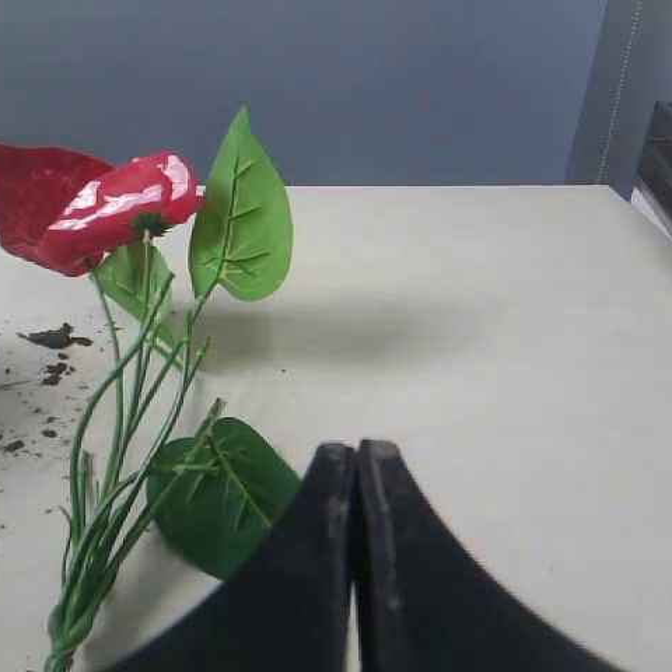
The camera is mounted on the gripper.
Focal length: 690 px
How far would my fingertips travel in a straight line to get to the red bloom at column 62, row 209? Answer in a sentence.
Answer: Right now, the red bloom at column 62, row 209 is 39.4 cm from the gripper tips.
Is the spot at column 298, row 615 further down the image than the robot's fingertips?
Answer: Yes.
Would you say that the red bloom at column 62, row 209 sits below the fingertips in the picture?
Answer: No.
